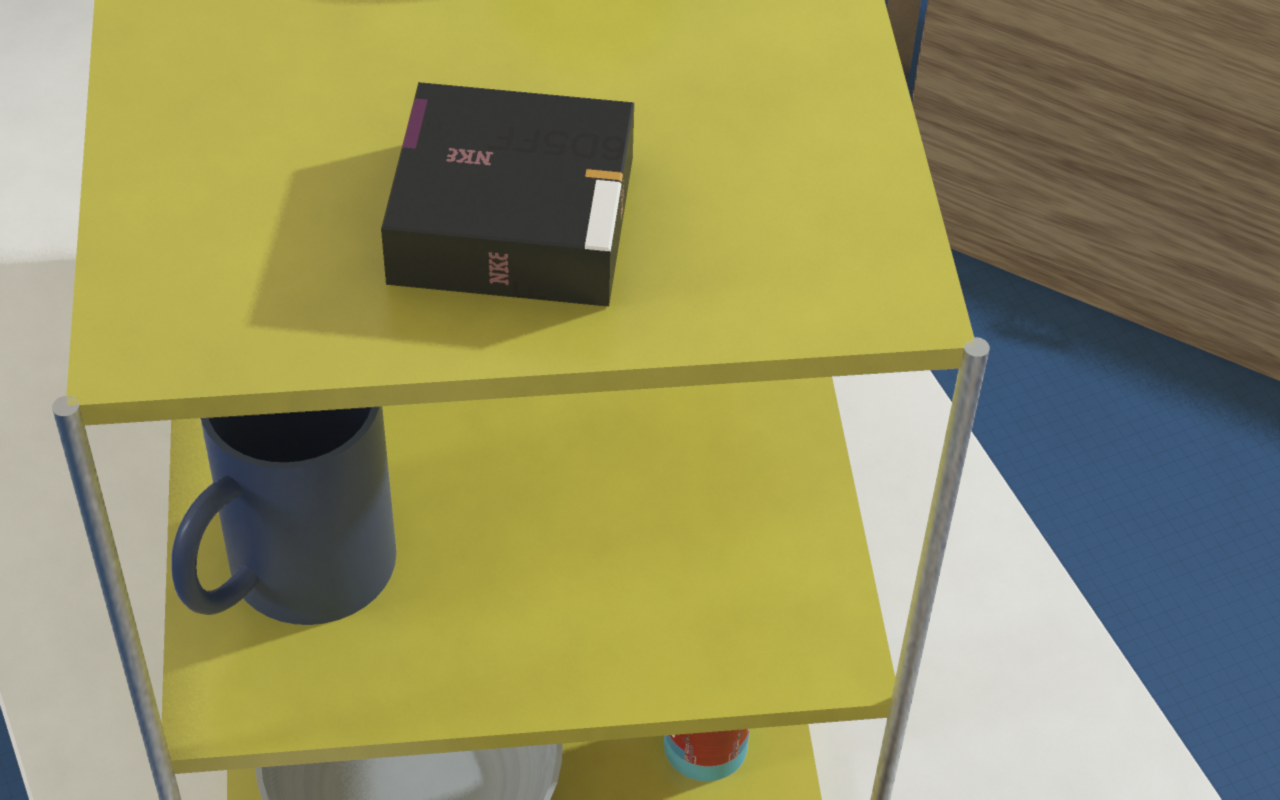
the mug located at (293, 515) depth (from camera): 898 mm
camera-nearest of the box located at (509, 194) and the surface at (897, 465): the box located at (509, 194)
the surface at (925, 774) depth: 1190 mm
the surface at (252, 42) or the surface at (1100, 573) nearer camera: the surface at (252, 42)
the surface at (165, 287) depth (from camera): 775 mm
